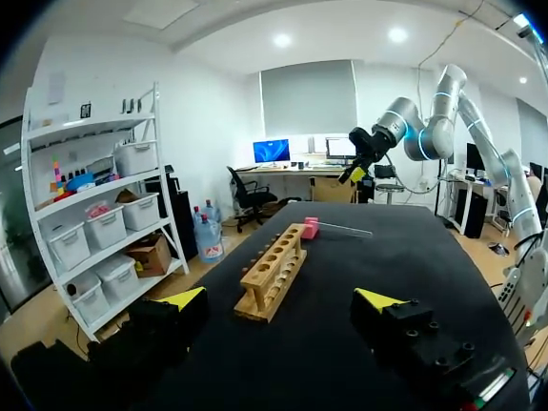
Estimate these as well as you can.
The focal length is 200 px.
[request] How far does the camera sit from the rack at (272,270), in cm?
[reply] 30 centimetres
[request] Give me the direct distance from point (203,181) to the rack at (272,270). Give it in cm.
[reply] 249 centimetres
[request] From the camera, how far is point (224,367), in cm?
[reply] 20 centimetres
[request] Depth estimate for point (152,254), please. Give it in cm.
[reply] 135 centimetres
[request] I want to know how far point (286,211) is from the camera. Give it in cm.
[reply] 88 centimetres
